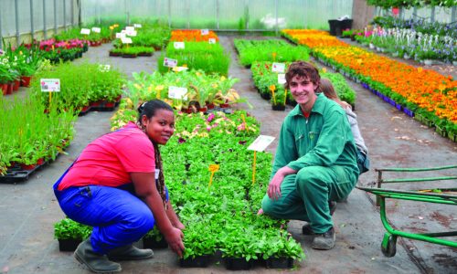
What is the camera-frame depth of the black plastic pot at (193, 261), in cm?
393.4
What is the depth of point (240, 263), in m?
3.906
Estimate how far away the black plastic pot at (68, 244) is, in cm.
416.4
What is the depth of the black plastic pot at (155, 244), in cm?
421.1
